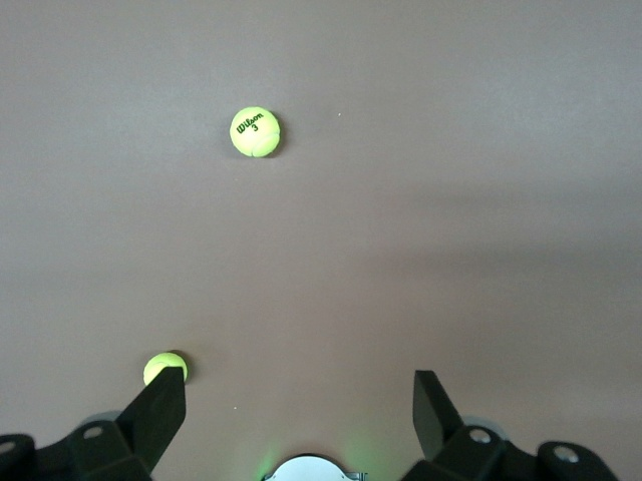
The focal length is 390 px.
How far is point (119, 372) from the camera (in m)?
0.679
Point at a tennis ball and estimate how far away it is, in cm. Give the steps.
Pixel: (255, 132)
Edge pixels: (254, 106), (254, 156)
Apparent size = 156 - 106 = 50 px
True size ≈ 6.7 cm
Depth = focal length × true size / apparent size = 390 × 6.7 / 50 = 52.3 cm
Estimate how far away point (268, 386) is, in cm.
67.8
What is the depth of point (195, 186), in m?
0.601
